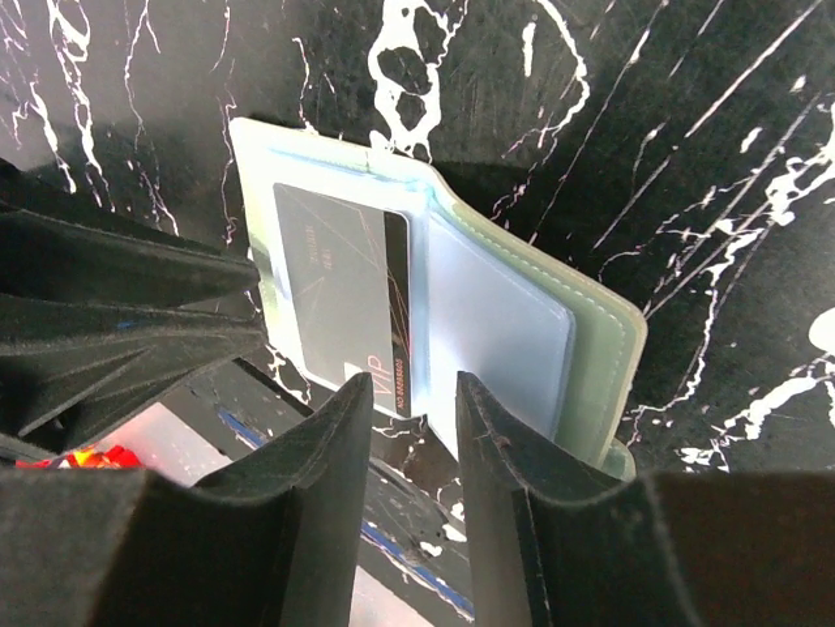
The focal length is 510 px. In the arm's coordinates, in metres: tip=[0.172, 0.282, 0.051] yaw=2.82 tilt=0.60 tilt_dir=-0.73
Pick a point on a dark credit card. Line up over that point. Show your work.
Dark credit card: at (346, 248)
Going straight down, the gripper lands at: (446, 350)
Offset right in the picture ≈ -0.040 m
Offset up in the picture ≈ 0.022 m
Picture right, in the arm's axes = (cos(yaw), sin(yaw)) = (cos(2.82), sin(2.82)) = (-0.949, 0.316)
Picture up, in the arm's axes = (-sin(yaw), cos(yaw)) = (-0.316, -0.949)
Move = offset right × picture right + offset up × picture up = -0.040 × (-0.949, 0.316) + 0.022 × (-0.316, -0.949) = (0.031, -0.034) m
Goal = tip + move = (0.172, 0.282) + (0.031, -0.034) = (0.203, 0.248) m
Length of the move = √(0.031² + (-0.034)²) = 0.046 m
Lined up to begin with (within 0.02 m)? 0.046 ≥ 0.02, so no
